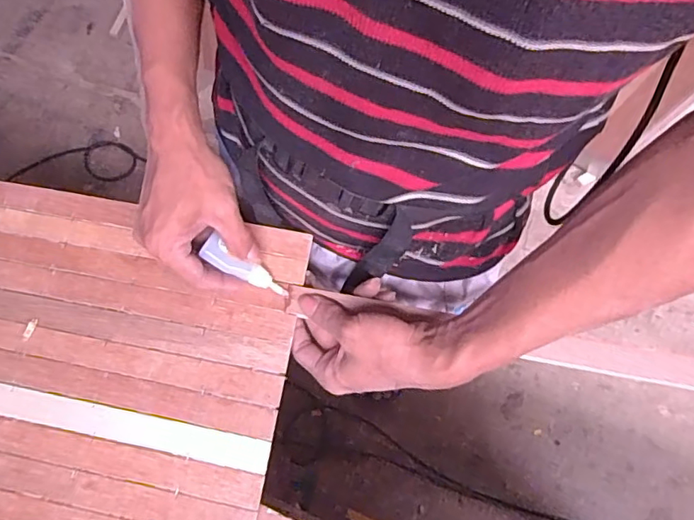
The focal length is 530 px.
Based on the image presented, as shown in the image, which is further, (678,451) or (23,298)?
(678,451)

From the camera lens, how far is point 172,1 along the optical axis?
1.249 ft

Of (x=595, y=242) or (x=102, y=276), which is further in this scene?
(x=102, y=276)

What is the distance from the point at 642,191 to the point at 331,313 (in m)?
0.24

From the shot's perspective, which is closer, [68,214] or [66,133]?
[68,214]

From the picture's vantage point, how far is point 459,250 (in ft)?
1.49

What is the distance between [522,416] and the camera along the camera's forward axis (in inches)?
52.71

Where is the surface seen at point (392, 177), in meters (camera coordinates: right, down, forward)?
(0.030, -0.057, 0.366)

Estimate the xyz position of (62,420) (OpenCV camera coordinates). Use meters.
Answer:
(-0.244, 0.137, 0.442)

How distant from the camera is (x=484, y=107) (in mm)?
277

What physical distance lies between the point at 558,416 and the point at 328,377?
106.3 centimetres

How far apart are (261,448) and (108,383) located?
14.5 cm

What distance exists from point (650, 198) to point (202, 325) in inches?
13.80

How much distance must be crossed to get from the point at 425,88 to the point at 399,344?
204mm

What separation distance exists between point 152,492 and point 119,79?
4.724ft

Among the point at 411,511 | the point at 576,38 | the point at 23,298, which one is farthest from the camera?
the point at 411,511

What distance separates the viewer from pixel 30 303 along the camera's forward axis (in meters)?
0.47

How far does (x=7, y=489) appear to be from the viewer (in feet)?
1.39

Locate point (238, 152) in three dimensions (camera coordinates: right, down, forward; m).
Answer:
(-0.106, -0.104, 0.503)

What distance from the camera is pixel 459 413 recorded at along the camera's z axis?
4.391 feet

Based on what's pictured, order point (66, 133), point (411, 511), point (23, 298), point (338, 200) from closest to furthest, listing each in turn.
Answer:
point (338, 200) < point (23, 298) < point (411, 511) < point (66, 133)

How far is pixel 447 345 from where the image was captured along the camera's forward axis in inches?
15.87

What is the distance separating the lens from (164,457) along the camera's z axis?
1.427 ft
